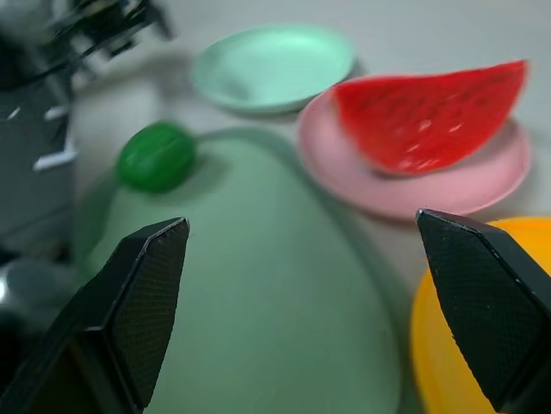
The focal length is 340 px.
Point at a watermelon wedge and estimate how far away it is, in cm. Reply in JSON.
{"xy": [411, 125], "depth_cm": 26.4}
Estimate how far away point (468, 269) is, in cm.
7.6
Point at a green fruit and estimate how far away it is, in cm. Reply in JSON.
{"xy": [156, 159], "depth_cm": 26.6}
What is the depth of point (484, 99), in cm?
25.7
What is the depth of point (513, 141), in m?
0.274
